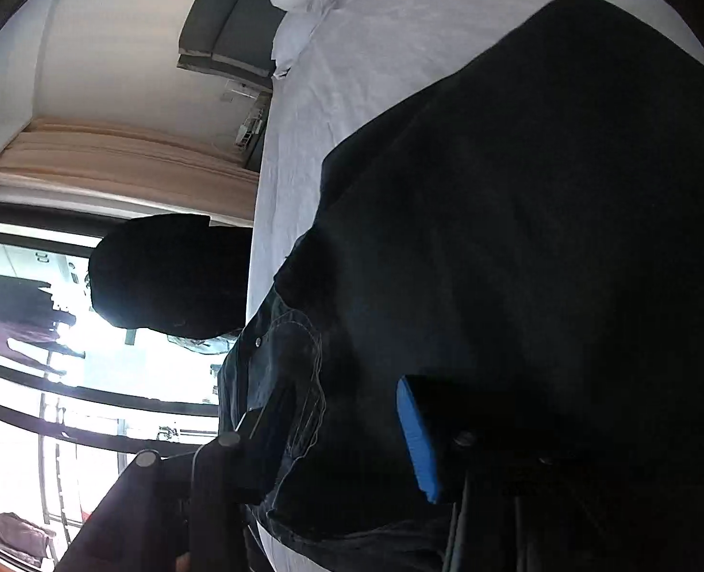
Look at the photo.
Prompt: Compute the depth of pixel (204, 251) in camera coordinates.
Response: Roughly 103.5 centimeters

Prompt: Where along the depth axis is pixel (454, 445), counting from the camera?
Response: Roughly 7.1 centimeters

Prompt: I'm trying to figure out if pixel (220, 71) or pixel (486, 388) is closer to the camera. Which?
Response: Pixel (486, 388)

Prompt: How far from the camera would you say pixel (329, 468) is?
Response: Roughly 14.7 centimeters

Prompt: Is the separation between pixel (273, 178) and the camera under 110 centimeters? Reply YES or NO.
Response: YES

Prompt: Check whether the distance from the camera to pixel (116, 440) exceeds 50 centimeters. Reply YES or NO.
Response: YES

